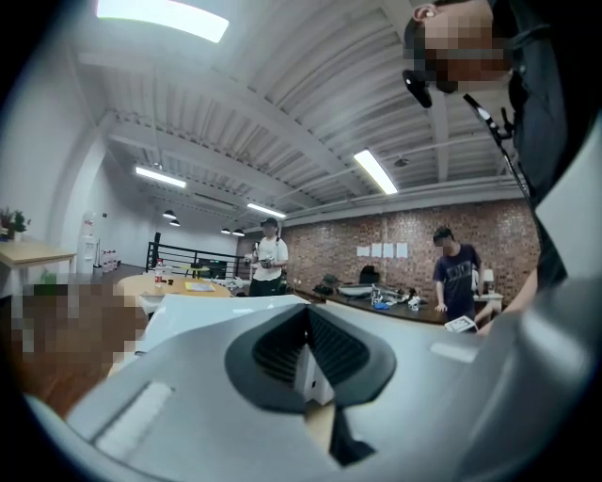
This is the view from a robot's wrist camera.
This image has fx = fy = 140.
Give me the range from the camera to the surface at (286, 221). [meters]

It's about 5.561 m away.

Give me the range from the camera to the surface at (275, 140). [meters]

It's about 2.066 m away.

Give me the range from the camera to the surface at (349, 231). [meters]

It's about 3.582 m away.

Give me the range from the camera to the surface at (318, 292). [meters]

It's about 3.348 m away.

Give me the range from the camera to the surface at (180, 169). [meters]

It's about 2.847 m away.

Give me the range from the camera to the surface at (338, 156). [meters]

It's about 2.310 m away.

